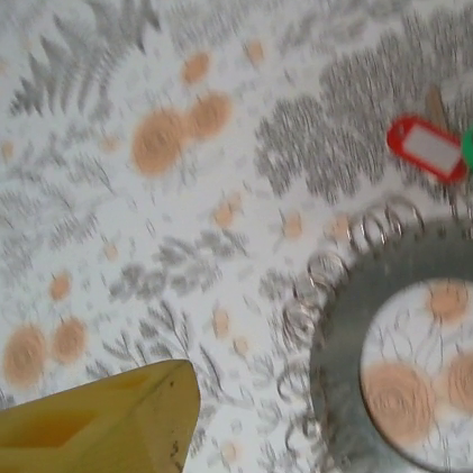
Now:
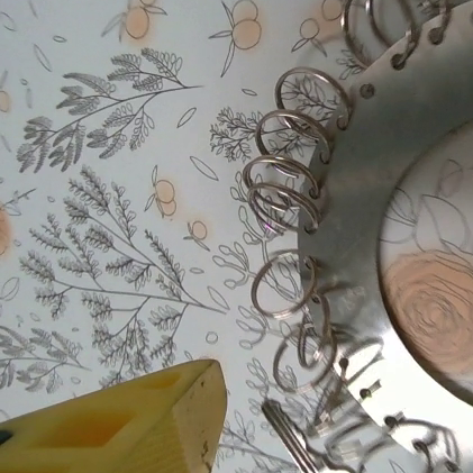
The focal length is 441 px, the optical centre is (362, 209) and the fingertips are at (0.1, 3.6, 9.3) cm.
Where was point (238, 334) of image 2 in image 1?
[257, 423]
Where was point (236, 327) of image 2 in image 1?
[256, 417]
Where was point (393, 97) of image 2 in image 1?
[373, 271]
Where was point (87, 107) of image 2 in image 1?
[175, 261]
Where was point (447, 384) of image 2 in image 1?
[399, 451]
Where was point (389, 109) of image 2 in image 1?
[370, 277]
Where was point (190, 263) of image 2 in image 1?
[230, 370]
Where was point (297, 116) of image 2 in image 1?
[317, 277]
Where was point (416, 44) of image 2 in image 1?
[386, 247]
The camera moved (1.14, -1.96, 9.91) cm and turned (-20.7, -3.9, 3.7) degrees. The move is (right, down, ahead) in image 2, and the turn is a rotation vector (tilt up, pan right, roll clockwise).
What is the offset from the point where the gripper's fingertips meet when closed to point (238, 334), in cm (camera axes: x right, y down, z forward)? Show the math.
In image 1: (257, 423)
Lens distortion: small
Corrected for the turn = (257, 423) rotated by (20.7, 3.9, -3.7) degrees = (305, 252)
Parallax in y = 252 - 334 = -82 px
Pixels from centre = 252 - 209 = 43 px
Depth = (focal length · move down - pixels from centre · move ahead) / parallax = (441 · (-1.96) - 43 · 9.91) / (-82) = (-864.36 - 426.13) / (-82) = -1290.49 / (-82) = 15.7 cm
Right of the camera = (x - centre x) · depth / focal length = (238 - 362) · 15.7 / 441 = -4.4 cm
Down from the camera = (y - centre y) · depth / focal length = (334 - 209) · 15.7 / 441 = 4.5 cm
From the fingertips = (right, down, depth) - fingertips = (-4.4, 4.5, 15.7) - (0.1, 3.6, 9.3) = (-4.5, 0.9, 6.4) cm
Between the fingers? no
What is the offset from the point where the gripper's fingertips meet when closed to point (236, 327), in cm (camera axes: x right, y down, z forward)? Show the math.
In image 1: (256, 417)
Lens distortion: small
Corrected for the turn = (256, 417) rotated by (20.7, 3.9, -3.7) degrees = (303, 247)
Parallax in y = 247 - 327 = -80 px
Pixels from centre = 247 - 209 = 38 px
Depth = (focal length · move down - pixels from centre · move ahead) / parallax = (441 · (-1.96) - 38 · 9.91) / (-80) = (-864.36 - 376.58) / (-80) = -1240.94 / (-80) = 15.5 cm
Right of the camera = (x - centre x) · depth / focal length = (236 - 362) · 15.5 / 441 = -4.4 cm
Down from the camera = (y - centre y) · depth / focal length = (327 - 209) · 15.5 / 441 = 4.1 cm
From the fingertips = (right, down, depth) - fingertips = (-4.4, 4.1, 15.5) - (0.1, 3.6, 9.3) = (-4.5, 0.5, 6.2) cm
Between the fingers? no
